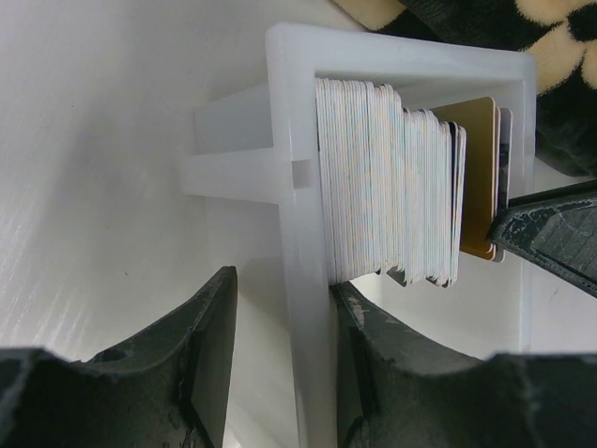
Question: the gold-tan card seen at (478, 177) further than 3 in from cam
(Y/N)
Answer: Y

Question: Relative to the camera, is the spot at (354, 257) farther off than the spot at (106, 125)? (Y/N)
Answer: N

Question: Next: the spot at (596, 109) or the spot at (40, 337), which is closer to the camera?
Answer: the spot at (40, 337)

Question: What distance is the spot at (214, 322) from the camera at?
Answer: around 3.7 in

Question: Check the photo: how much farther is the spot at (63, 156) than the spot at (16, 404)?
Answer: around 4.1 in

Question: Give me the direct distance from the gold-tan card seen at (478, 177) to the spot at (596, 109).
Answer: around 5.5 in

